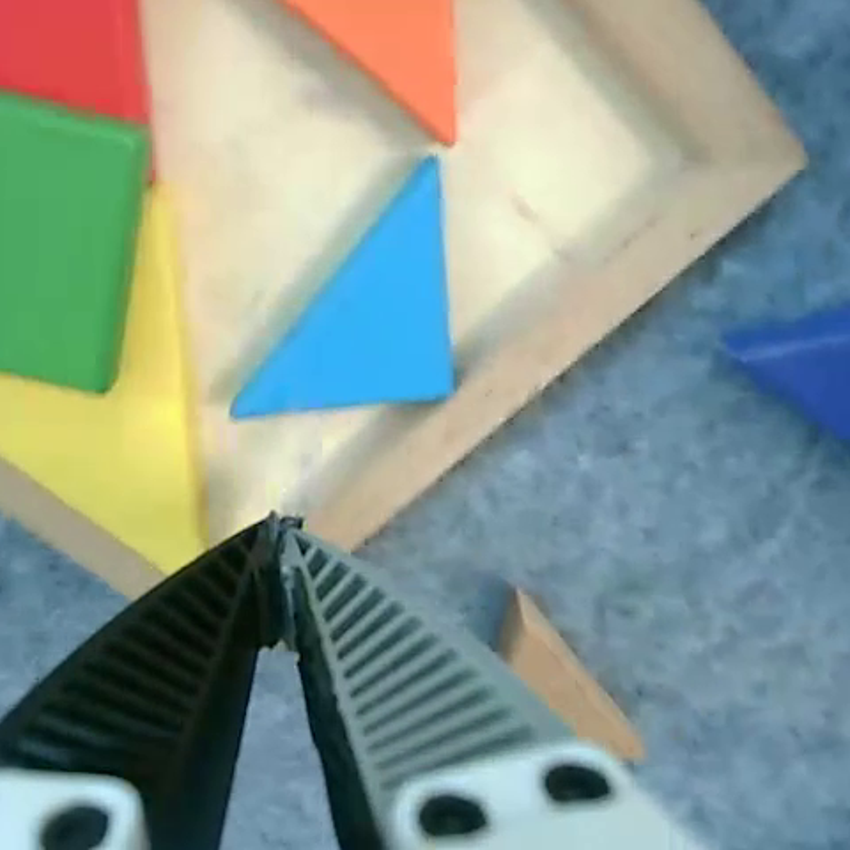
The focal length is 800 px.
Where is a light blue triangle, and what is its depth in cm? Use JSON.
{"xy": [367, 321], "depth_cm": 11.4}
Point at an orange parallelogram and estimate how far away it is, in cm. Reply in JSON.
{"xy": [394, 43], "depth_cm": 9.7}
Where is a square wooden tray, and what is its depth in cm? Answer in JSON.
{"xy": [553, 321], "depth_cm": 11.4}
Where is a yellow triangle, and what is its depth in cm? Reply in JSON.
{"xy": [110, 454], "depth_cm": 12.2}
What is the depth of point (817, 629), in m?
0.15
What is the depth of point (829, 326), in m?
0.12
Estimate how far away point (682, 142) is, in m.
0.11
